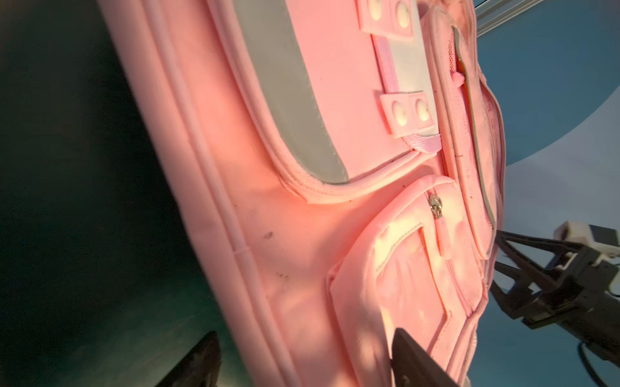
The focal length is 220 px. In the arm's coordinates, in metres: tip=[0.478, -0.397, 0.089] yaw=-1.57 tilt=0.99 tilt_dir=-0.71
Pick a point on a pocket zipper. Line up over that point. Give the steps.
Pocket zipper: at (436, 204)
Where the gripper would land: (307, 321)
Offset right in the picture ≈ 0.108 m
Offset up in the picture ≈ 0.059 m
Picture right, in the arm's axes = (cos(yaw), sin(yaw)) = (cos(-1.57), sin(-1.57)) = (0.001, -1.000)
Picture up, in the arm's axes = (-sin(yaw), cos(yaw)) = (1.000, 0.001)
Move = offset right × picture right + offset up × picture up = 0.108 × (0.001, -1.000) + 0.059 × (1.000, 0.001) = (0.059, -0.108) m
New position = tip + move = (0.478, -0.397) + (0.059, -0.108) = (0.537, -0.505) m
Distance to move = √(0.059² + (-0.108)²) = 0.123 m
Lined up before moving (within 0.02 m)? 0.123 ≥ 0.02, so no
